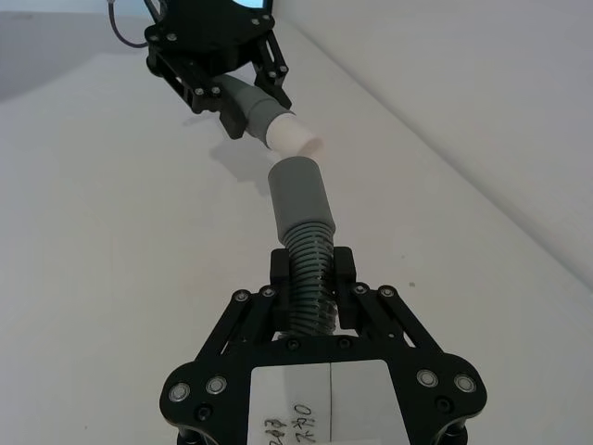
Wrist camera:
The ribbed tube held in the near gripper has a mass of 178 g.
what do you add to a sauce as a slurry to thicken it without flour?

cornstarch mixed with cold water

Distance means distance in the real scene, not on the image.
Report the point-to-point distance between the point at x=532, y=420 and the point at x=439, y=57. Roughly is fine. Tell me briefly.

Somewhere around 38 centimetres.

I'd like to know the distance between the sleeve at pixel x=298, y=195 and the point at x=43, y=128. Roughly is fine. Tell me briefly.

I get 38 centimetres.

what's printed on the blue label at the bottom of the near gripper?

The label is white, with handwriting on it.

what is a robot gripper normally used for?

It's used to grasp, hold and move objects.

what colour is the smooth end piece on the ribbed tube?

grey

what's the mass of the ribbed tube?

178 g

